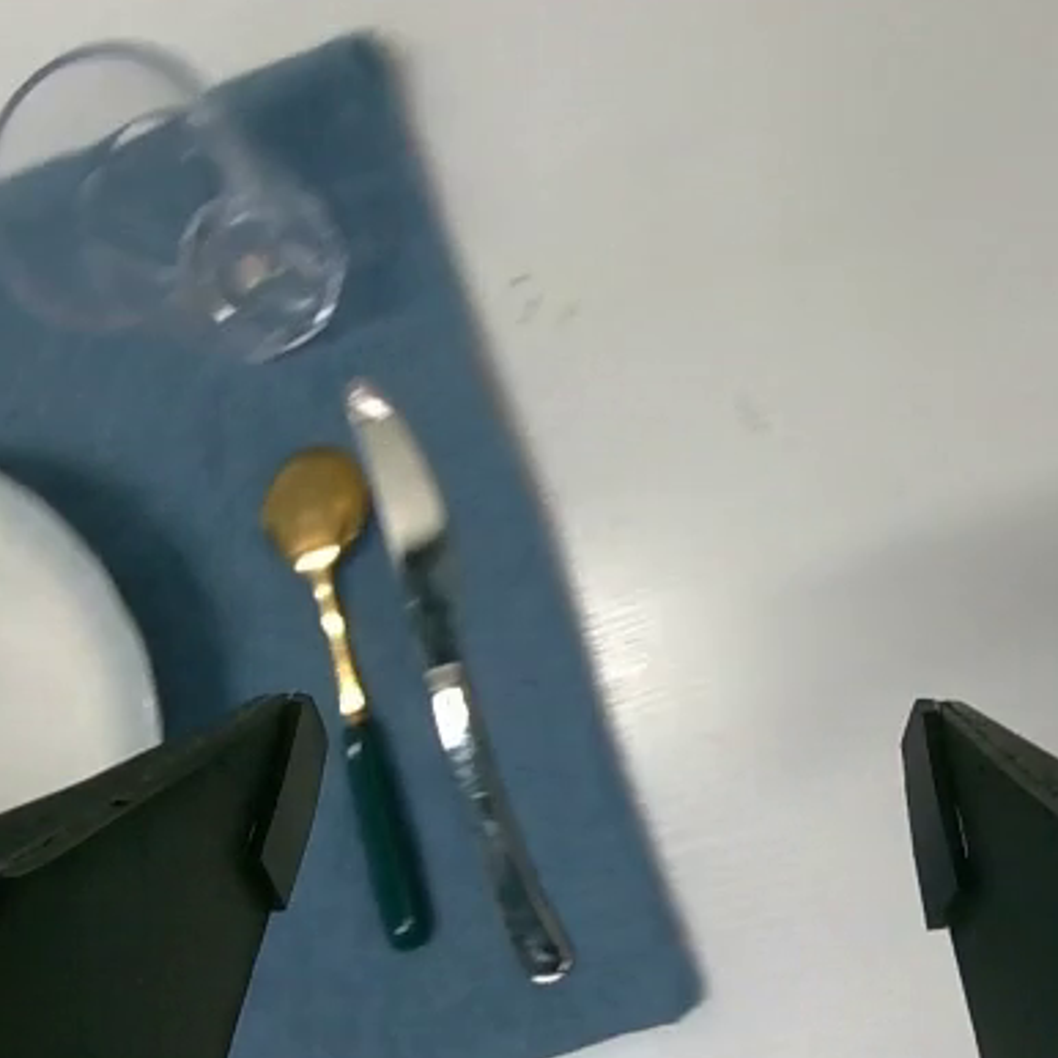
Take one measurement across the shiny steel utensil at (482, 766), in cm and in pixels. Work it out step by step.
Actual size ≈ 21.8 cm
Endpoints: (374, 390), (545, 983)
Apparent size = √((545 − 374)² + (983 − 390)²) = 617 px
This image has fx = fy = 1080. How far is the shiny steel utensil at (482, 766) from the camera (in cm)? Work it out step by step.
Distance from the camera = focal length × actual size / apparent size = 1080 × 21.8 / 617 = 38.2 cm
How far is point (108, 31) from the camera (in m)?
0.412
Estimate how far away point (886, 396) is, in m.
0.361
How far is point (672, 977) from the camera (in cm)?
36.6
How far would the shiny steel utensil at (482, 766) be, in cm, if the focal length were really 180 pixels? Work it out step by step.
Distance from the camera = focal length × actual size / apparent size = 180 × 21.8 / 617 = 6.4 cm
